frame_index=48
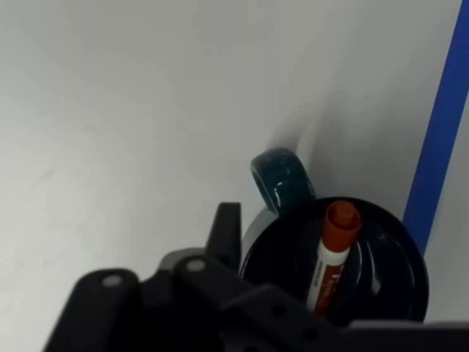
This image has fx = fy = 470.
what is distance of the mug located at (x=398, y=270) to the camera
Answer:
25.9 centimeters or so.
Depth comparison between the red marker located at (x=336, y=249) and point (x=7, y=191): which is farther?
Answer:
That's point (x=7, y=191).
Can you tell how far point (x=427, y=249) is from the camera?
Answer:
About 33.8 centimeters.
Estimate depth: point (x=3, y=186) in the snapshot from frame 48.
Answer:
Point (x=3, y=186) in the snapshot from frame 48 sits about 32.6 centimeters away.
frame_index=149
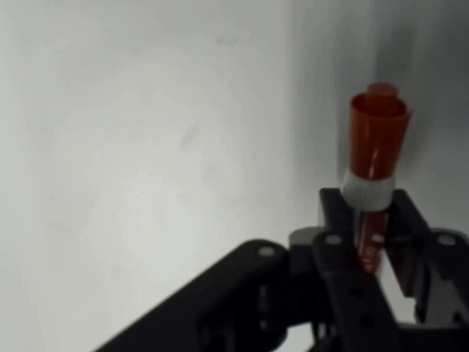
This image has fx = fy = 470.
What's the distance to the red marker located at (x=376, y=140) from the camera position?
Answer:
Estimated at 12.9 centimeters.
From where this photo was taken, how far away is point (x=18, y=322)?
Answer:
Roughly 23.5 centimeters from the viewpoint.
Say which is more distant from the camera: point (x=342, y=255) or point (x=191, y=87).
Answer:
It would be point (x=191, y=87).
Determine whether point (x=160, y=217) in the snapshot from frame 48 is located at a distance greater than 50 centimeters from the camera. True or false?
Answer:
False.
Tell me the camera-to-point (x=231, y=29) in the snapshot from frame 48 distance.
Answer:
Approximately 32.9 centimeters.
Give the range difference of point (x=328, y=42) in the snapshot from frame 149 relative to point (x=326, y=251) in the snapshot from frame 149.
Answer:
6.1 centimeters.
